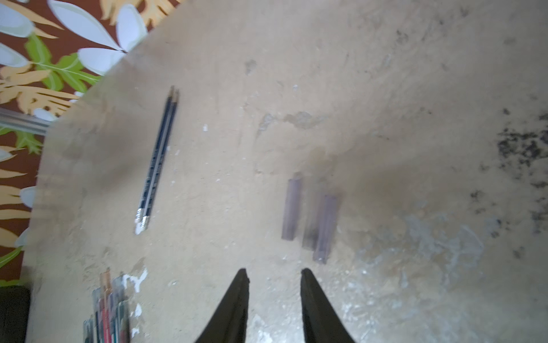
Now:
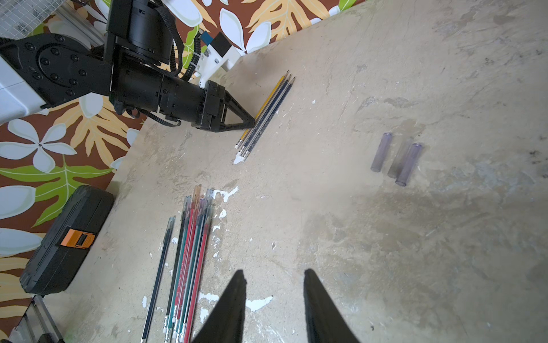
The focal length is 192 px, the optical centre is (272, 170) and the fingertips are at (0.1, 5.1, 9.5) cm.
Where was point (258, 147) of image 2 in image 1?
[157, 207]
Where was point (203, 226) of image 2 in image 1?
[118, 335]
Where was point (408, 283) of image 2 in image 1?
out of view
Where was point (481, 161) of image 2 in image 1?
[411, 213]
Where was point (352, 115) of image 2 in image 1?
[251, 146]
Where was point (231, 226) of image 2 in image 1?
[150, 328]
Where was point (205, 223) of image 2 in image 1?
[120, 330]
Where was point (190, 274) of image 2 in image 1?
out of view
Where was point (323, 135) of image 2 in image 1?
[224, 181]
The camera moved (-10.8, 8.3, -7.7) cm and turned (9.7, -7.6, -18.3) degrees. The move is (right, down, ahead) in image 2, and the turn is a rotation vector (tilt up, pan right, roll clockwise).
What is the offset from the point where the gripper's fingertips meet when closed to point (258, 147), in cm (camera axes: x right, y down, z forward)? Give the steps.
In image 1: (157, 207)
Lens distortion: small
With the camera's turn undone = (157, 207) rotated by (-9.7, 7.6, 18.3) degrees = (176, 204)
Disparity in x = 176 - 258 = -82 px
Pixels from centre = 176 - 272 = -96 px
Depth = (focal length * move right - pixels from centre * move ahead) / disparity = (192 * (-10.8) - (-96) * (-7.7)) / (-82) = (-2073.6 - 739.2) / (-82) = -2812.8 / (-82) = 34.3 cm
Right of the camera: about -2.5 cm
Down from the camera: about -3.8 cm
Offset = (right, down, depth) - fingertips = (-2.5, -3.8, 34.3) - (0.1, 5.1, 9.5) = (-2.6, -8.9, 24.8) cm
Between the fingers? no
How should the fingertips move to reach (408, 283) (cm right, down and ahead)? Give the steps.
In image 1: out of view, so can't triangulate
Depth: about 17.0 cm
Right of the camera: about 12.0 cm
Down from the camera: about 9.3 cm
Offset = (right, down, depth) - fingertips = (12.0, 9.3, 17.0) - (0.1, 5.1, 9.5) = (11.9, 4.2, 7.5) cm
Between the fingers? no
